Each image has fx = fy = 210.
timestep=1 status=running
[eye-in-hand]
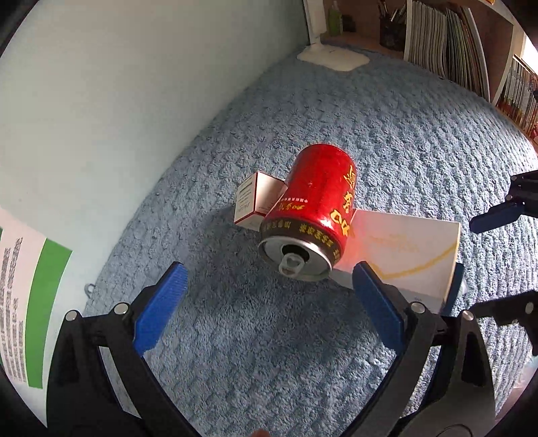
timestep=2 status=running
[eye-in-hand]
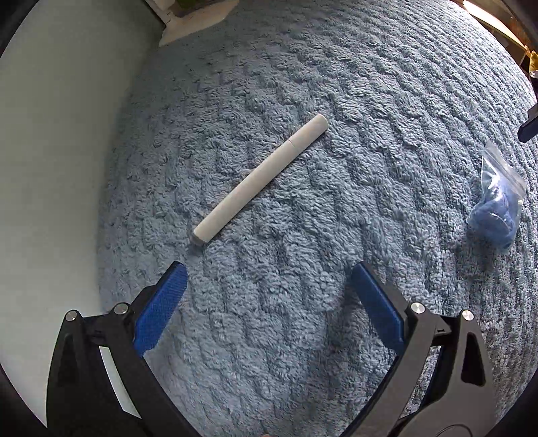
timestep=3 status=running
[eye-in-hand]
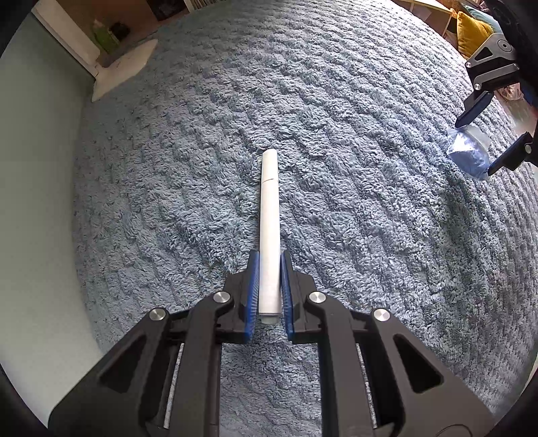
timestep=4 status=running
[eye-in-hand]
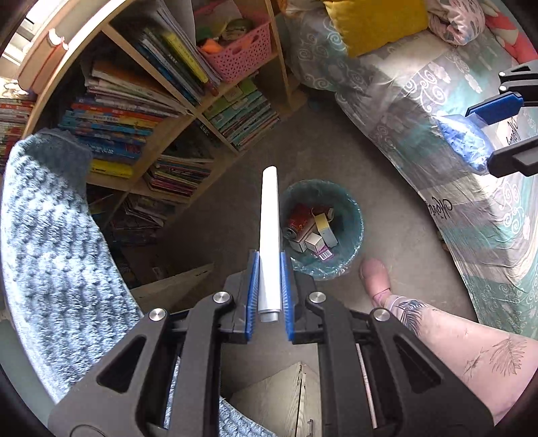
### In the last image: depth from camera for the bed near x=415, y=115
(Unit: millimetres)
~362 millimeters.

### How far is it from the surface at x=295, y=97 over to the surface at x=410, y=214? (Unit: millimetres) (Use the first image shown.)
~260 millimeters.

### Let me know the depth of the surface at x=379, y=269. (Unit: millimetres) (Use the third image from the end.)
~134 millimeters.

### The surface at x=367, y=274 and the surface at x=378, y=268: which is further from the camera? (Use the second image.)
The surface at x=378, y=268.

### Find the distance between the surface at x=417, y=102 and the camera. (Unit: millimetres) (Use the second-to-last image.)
~185 millimeters.

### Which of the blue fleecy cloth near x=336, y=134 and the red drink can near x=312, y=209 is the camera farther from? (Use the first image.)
The blue fleecy cloth.

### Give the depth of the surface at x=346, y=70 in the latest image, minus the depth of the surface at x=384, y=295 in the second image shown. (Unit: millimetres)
359 millimeters.

